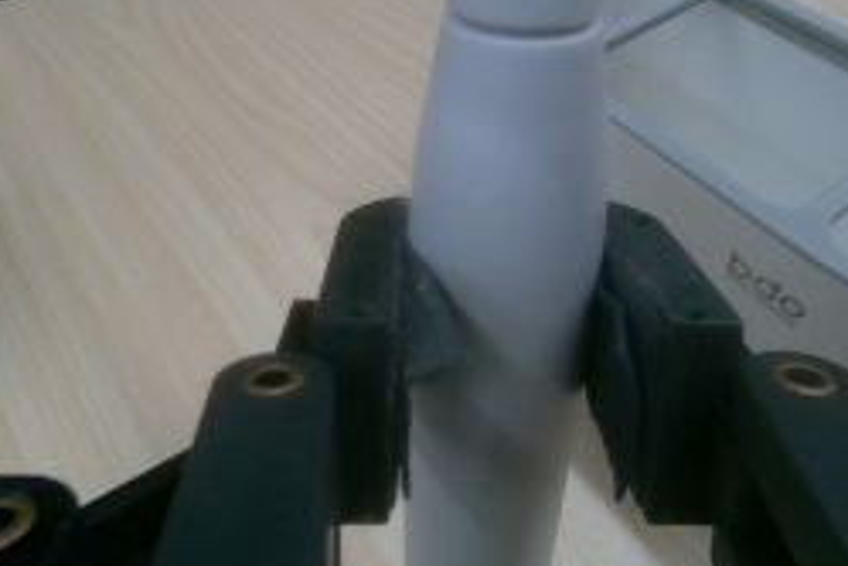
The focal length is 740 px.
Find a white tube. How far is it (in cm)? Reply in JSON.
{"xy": [509, 192], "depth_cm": 8.0}
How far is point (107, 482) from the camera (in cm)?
24.3
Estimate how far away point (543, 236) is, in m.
0.083
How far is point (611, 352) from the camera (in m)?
0.085
